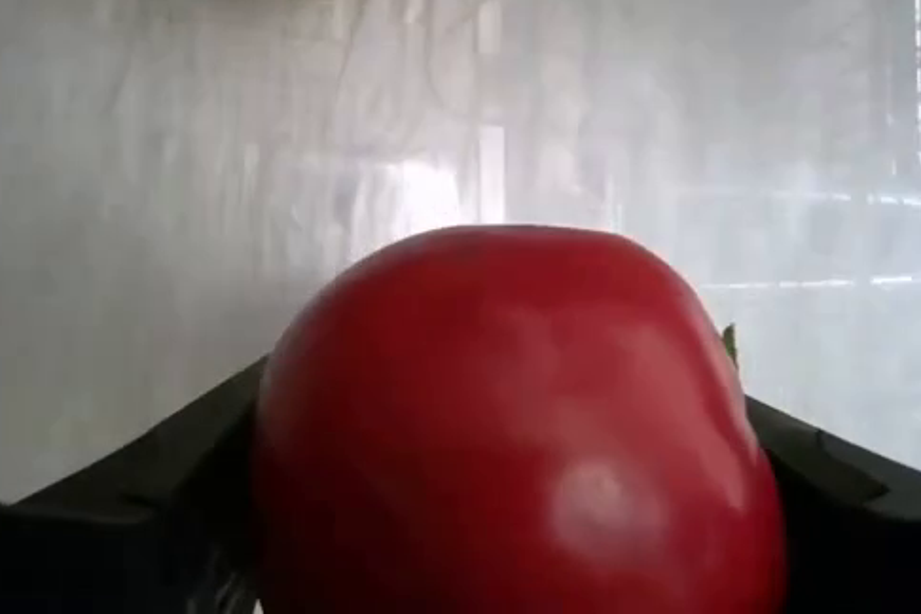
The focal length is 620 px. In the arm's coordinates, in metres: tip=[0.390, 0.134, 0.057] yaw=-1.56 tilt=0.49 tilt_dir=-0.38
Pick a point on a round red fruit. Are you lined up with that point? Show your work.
Round red fruit: pixel (520, 427)
Going straight down, the gripper lands at: (463, 382)
Gap right in the picture ≈ -0.009 m, after correcting for the viewing angle (in raw pixels, the point is right of the landing spot)
Gap up in the picture ≈ 0.000 m
Picture right, in the arm's axes = (cos(yaw), sin(yaw)) = (cos(-1.56), sin(-1.56)) = (0.011, -1.000)
Picture up, in the arm's axes = (-sin(yaw), cos(yaw)) = (1.000, 0.011)
Move = gap right * picture right + gap up * picture up = -0.009 * (0.011, -1.000) + 0.000 * (1.000, 0.011) = (0.000, 0.009) m
New position = tip + move = (0.390, 0.134) + (0.000, 0.009) = (0.390, 0.143) m
Length of the move = sqrt(0.000^2 + 0.009^2) = 0.009 m
Lined up (within 0.02 m)? 0.009 < 0.02, so yes
